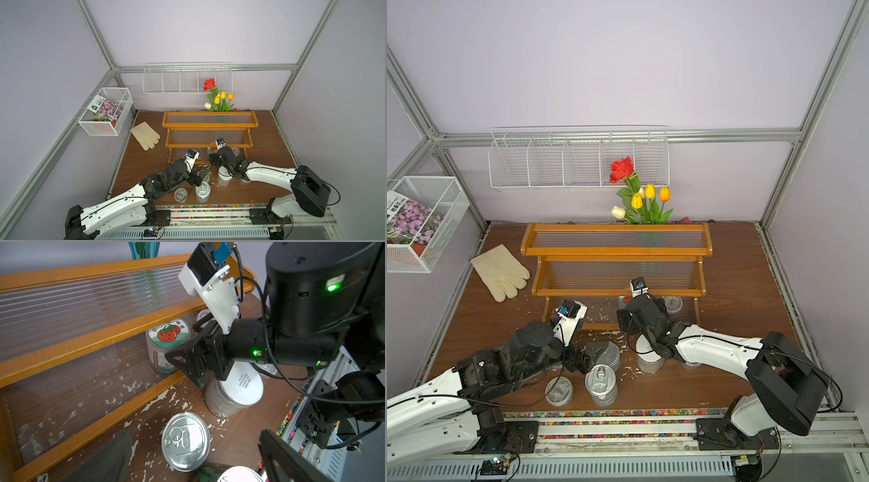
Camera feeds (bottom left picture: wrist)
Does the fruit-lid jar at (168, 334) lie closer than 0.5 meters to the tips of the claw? yes
